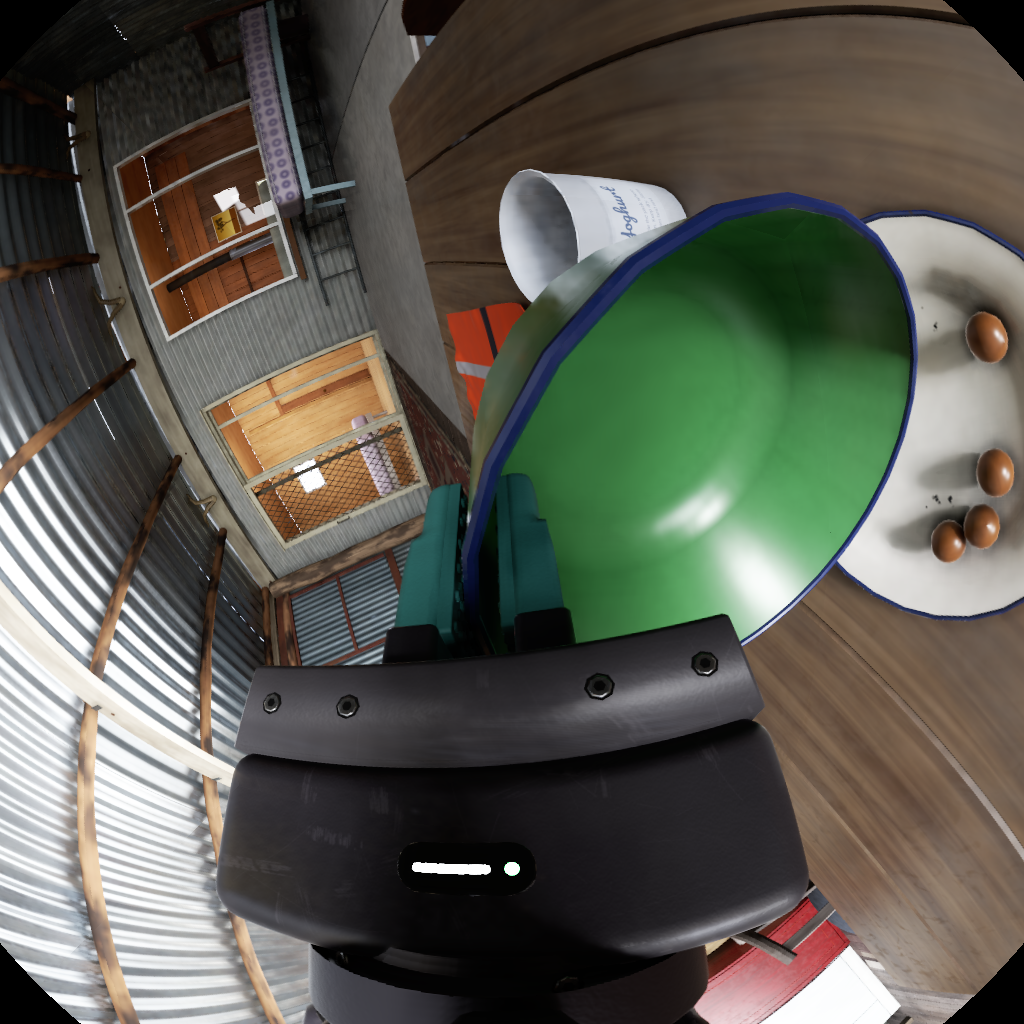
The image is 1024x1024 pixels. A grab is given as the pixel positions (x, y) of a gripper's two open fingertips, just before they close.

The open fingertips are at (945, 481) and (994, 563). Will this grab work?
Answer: Yes

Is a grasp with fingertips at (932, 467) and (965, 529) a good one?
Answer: No

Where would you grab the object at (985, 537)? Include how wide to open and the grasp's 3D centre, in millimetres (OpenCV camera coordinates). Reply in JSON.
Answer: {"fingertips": [[953, 491], [979, 555]], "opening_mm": 43, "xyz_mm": [259, 7, 122]}

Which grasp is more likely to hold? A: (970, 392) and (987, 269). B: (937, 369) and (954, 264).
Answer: A

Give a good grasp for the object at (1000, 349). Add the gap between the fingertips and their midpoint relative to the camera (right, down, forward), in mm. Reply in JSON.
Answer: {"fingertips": [[951, 317], [1023, 356]], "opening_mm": 45, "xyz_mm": [229, -85, 79]}

